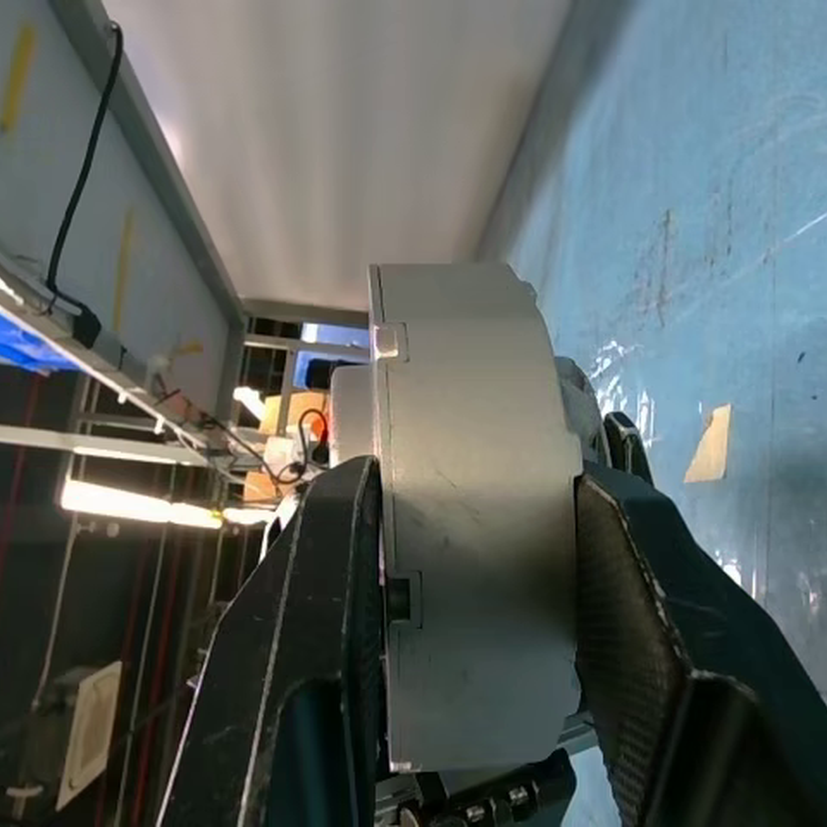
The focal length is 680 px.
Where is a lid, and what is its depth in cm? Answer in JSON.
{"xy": [440, 519], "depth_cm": 8.6}
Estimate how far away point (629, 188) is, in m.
0.378
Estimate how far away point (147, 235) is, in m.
0.850
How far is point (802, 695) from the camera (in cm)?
5.9
